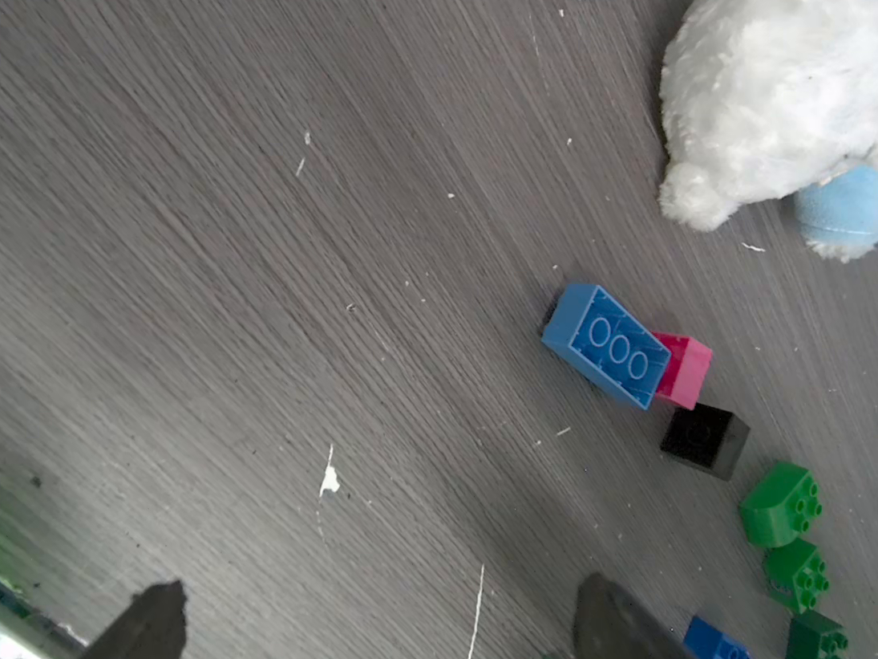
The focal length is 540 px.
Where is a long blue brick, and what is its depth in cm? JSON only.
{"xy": [605, 347], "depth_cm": 25.9}
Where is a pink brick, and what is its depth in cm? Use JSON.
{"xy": [686, 369], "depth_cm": 26.9}
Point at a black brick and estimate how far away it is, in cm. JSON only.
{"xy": [701, 439], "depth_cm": 30.0}
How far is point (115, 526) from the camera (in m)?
0.194
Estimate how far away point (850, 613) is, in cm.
42.5
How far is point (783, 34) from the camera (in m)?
0.211
